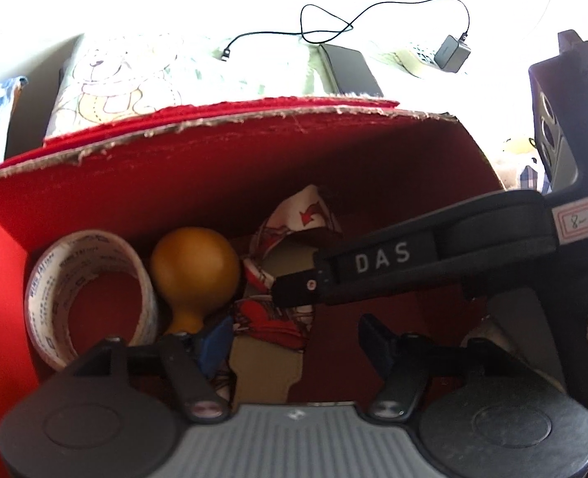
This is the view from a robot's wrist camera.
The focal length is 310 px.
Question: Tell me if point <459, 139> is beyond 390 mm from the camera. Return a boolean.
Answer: false

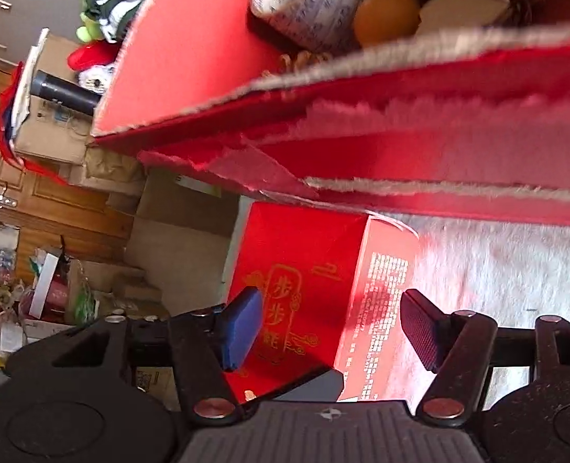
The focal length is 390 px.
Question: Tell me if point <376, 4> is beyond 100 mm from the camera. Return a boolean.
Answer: true

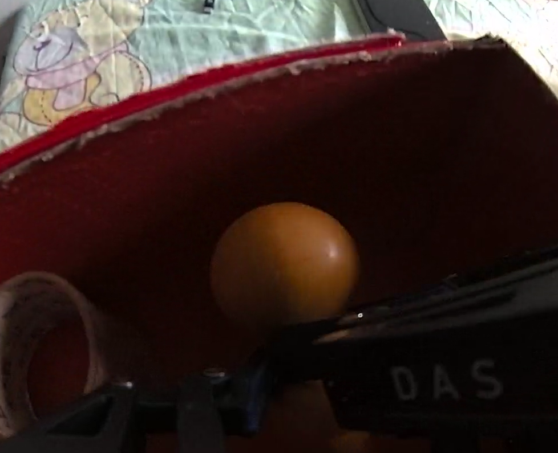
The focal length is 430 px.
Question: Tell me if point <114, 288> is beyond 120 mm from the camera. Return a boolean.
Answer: true

